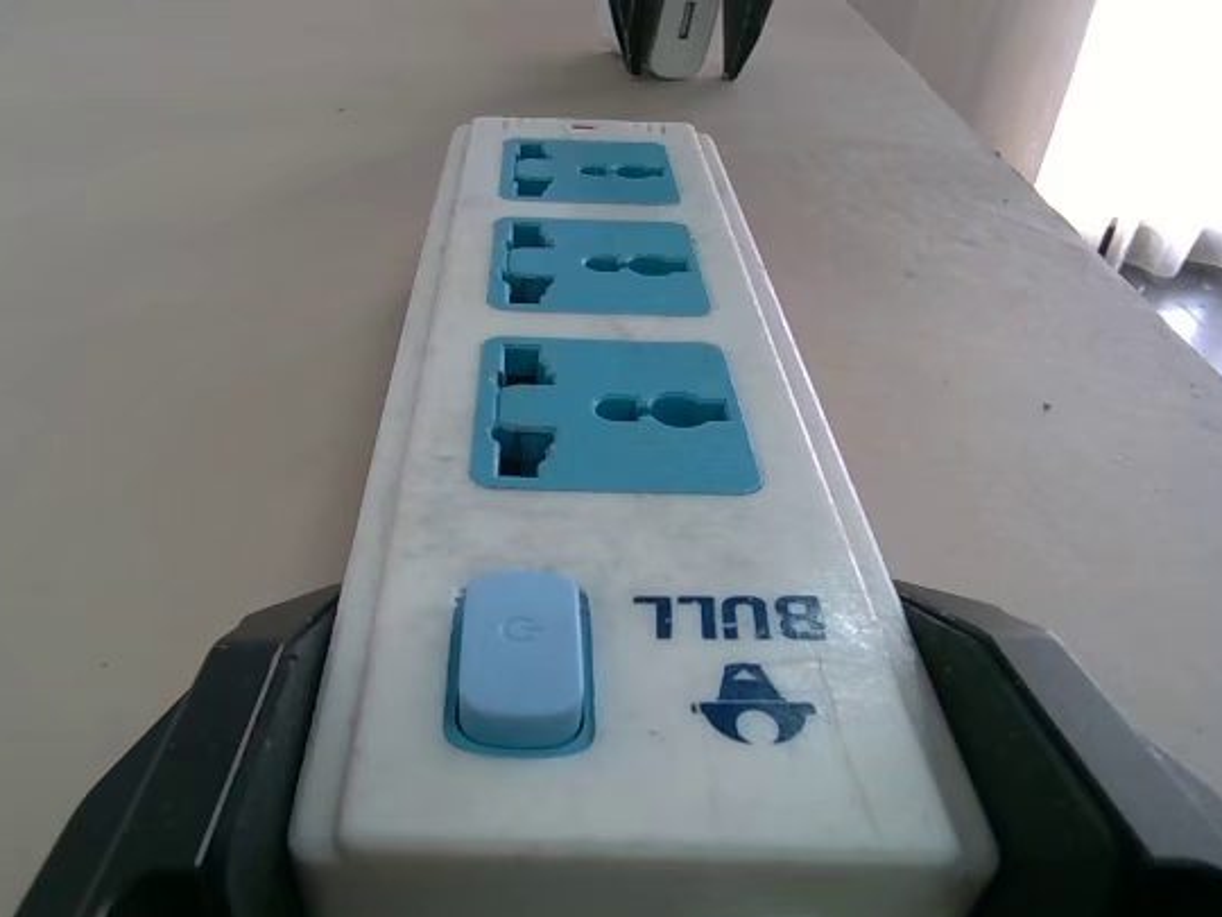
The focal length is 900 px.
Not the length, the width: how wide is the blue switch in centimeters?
Approx. 1.2cm.
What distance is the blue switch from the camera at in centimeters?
Approx. 7.4cm.
